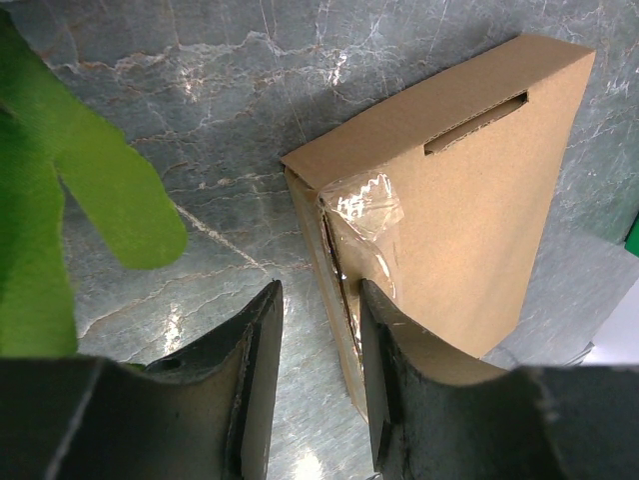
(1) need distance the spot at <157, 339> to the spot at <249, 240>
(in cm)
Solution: 5.3 cm
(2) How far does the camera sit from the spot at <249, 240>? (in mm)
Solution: 151 mm
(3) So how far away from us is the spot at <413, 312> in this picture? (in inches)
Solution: 7.2 in
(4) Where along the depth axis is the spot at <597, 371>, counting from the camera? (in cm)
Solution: 3.3 cm
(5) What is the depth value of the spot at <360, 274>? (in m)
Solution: 0.144 m
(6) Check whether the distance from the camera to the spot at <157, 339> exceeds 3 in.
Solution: Yep
